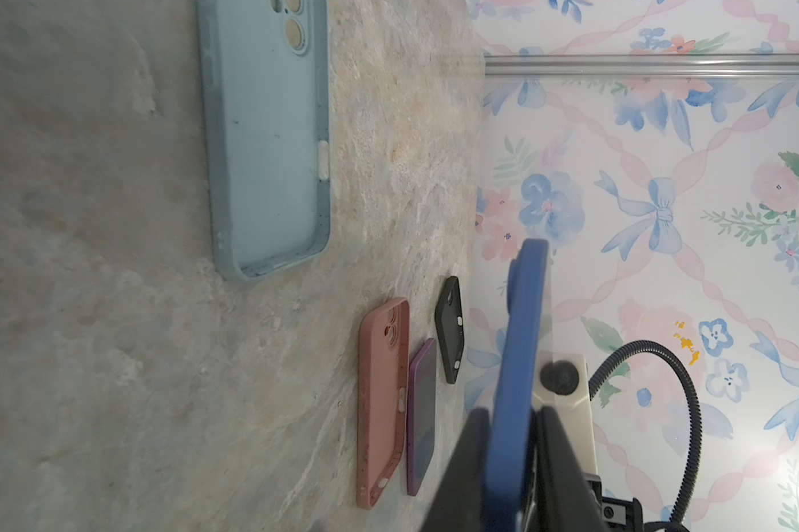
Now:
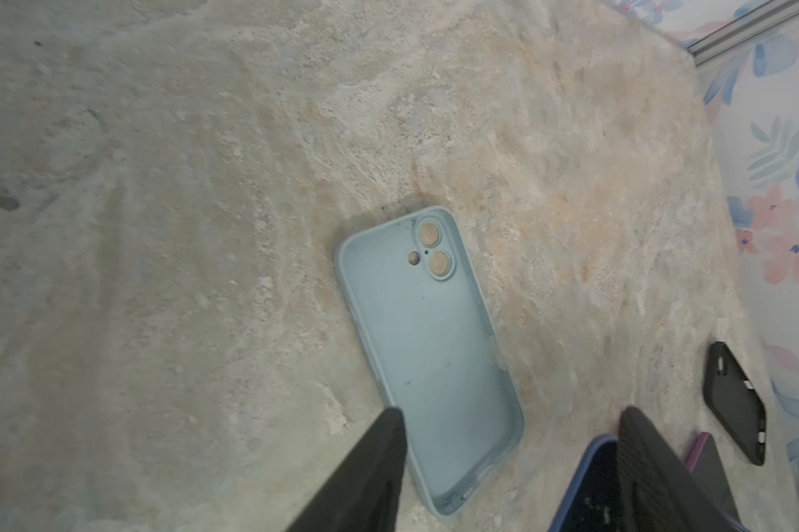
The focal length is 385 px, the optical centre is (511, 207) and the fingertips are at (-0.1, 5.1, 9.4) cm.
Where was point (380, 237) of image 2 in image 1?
out of view
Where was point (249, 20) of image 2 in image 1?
out of view
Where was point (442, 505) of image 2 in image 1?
[242, 268]
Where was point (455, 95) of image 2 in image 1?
out of view
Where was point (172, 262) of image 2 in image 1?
out of view
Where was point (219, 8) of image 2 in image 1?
out of view
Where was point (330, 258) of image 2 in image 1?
out of view
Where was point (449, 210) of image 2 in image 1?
out of view
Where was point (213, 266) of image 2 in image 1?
out of view
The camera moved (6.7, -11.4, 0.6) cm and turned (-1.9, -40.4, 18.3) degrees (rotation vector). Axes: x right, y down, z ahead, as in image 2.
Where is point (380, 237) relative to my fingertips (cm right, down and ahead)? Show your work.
Same point in image 1: out of view, so can't triangulate
Depth by eye: about 21.7 cm
Right of the camera = (x - centre x) * depth / focal length = (380 - 511) * 21.7 / 385 = -7.4 cm
Down from the camera = (y - centre y) * depth / focal length = (237 - 207) * 21.7 / 385 = 1.7 cm
Offset = (right, down, depth) - fingertips = (-7.4, 1.7, 21.7) - (-0.1, 5.1, 9.4) = (-7.3, -3.4, 12.3) cm
Between the fingers? no
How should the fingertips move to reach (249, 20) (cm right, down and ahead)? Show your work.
Same point in image 1: out of view, so can't triangulate
Depth by eye: about 19.9 cm
Right of the camera: about -13.6 cm
Down from the camera: about -9.1 cm
Offset = (right, down, depth) - fingertips = (-13.6, -9.1, 19.9) - (-0.1, 5.1, 9.4) = (-13.5, -14.2, 10.5) cm
Between the fingers? no
